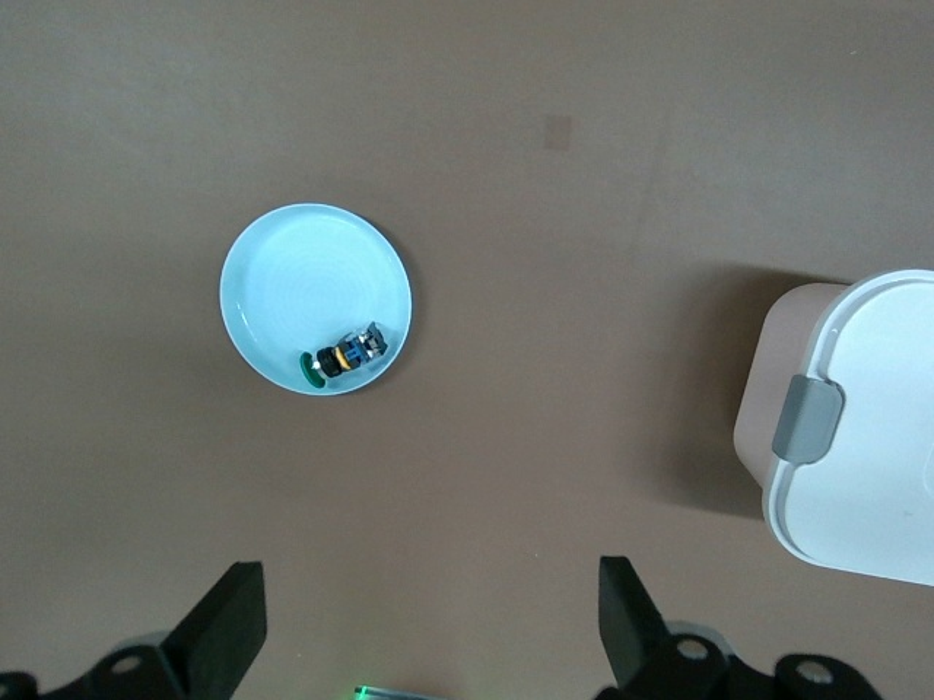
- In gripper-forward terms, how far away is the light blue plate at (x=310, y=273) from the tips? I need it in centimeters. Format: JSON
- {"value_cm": 39.6}
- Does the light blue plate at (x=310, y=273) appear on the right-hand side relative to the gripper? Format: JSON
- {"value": false}
